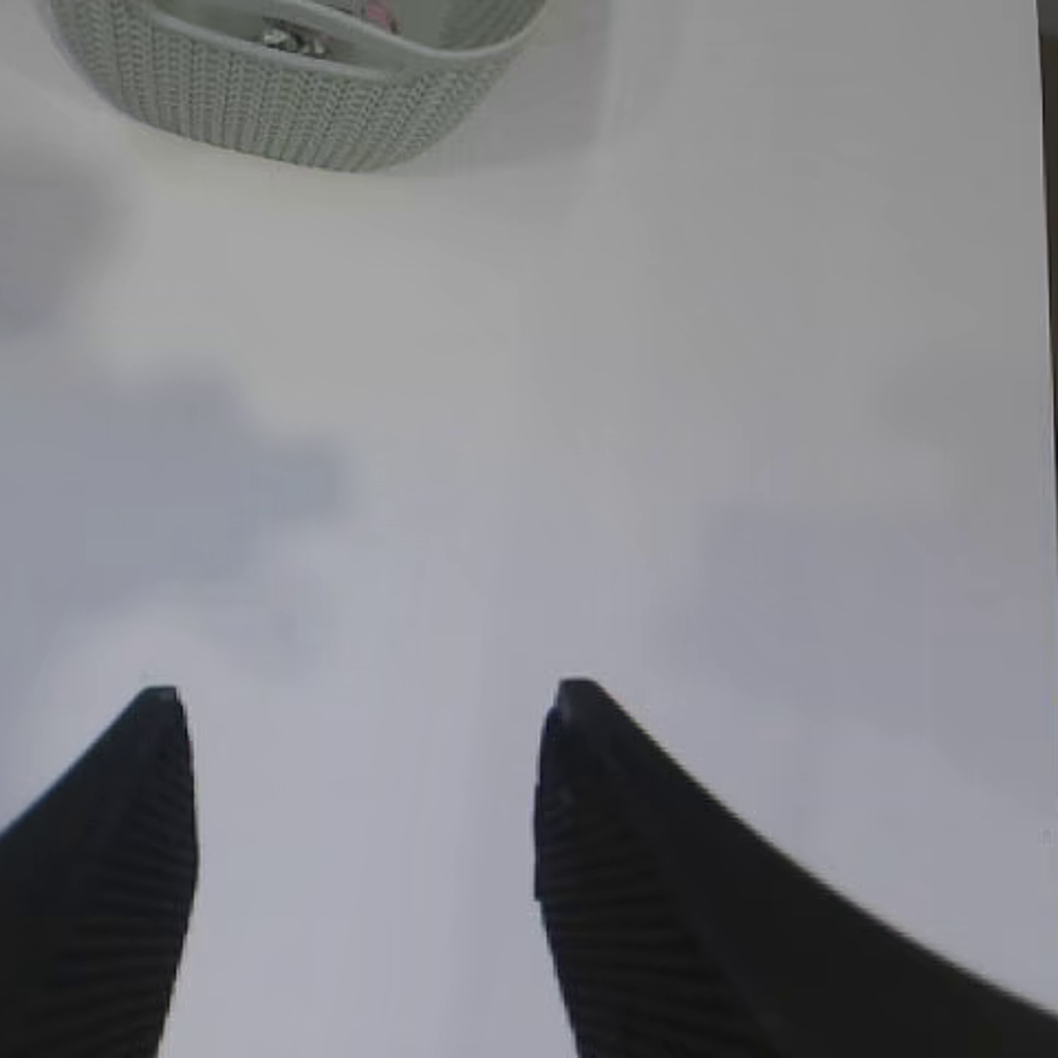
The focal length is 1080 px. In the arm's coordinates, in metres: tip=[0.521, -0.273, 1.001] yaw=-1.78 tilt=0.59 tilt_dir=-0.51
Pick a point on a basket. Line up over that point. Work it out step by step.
Basket: pixel (305, 89)
Going straight down, the gripper lands at: (212, 664)
Offset right in the picture ≈ 0.021 m
Offset up in the picture ≈ 0.162 m
Picture right, in the arm's axes = (cos(yaw), sin(yaw)) = (cos(-1.78), sin(-1.78)) = (-0.208, -0.978)
Picture up, in the arm's axes = (-sin(yaw), cos(yaw)) = (0.978, -0.208)
Move = offset right × picture right + offset up × picture up = 0.021 × (-0.208, -0.978) + 0.162 × (0.978, -0.208) = (0.154, -0.054) m
Goal = tip + move = (0.521, -0.273) + (0.154, -0.054) = (0.675, -0.327) m
Length of the move = √(0.154² + (-0.054)²) = 0.163 m
Lined up already (within 0.02 m)? 0.163 ≥ 0.02, so no
